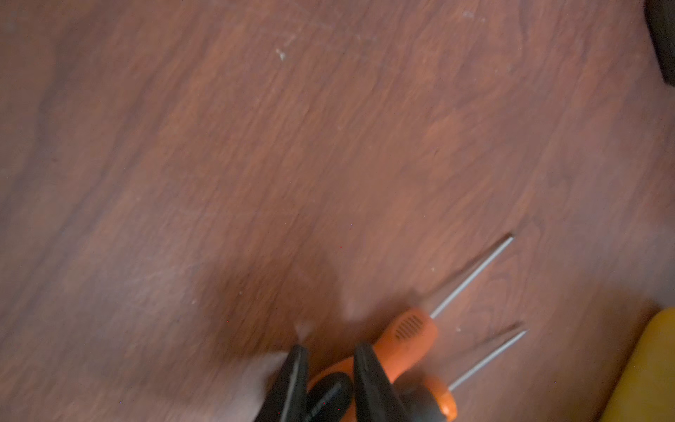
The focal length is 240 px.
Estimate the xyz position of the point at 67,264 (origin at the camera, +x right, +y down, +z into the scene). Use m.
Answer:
(-0.082, 0.014, 0.073)

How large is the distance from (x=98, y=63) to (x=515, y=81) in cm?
17.4

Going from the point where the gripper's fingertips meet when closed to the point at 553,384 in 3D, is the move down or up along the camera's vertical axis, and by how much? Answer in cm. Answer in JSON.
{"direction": "down", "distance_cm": 6.4}

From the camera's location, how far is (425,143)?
11.0 centimetres

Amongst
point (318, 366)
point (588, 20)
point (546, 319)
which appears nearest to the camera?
point (318, 366)

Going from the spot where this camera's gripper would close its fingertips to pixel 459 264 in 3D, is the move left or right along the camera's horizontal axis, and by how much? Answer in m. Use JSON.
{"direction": "right", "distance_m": 0.068}

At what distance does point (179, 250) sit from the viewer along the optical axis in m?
0.082

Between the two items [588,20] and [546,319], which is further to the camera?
[546,319]

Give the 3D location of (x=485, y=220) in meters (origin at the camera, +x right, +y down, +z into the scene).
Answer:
(0.083, 0.002, 0.128)

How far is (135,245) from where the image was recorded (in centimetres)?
7.8

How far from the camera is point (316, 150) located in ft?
0.308

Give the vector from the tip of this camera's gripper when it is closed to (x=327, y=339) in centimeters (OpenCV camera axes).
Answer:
(-0.2, 0.1, 1.0)

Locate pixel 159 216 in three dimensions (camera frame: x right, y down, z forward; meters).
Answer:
(-0.058, 0.000, 0.079)

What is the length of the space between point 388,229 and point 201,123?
0.274 ft

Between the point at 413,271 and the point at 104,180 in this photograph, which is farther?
the point at 413,271

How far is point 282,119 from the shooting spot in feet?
0.289

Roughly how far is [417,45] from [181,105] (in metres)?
0.096

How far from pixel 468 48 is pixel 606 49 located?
4.23 inches

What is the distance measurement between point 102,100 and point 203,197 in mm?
38

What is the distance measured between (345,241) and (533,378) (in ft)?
0.572

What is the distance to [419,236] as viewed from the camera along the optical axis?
0.378ft

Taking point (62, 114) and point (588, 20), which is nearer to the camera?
point (62, 114)

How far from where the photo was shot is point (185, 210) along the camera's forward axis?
0.267 ft

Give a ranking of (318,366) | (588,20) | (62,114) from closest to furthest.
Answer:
1. (62,114)
2. (318,366)
3. (588,20)

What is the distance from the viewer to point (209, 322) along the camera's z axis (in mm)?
89

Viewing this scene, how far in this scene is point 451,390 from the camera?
0.137 m

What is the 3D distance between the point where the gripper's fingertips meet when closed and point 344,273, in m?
0.029
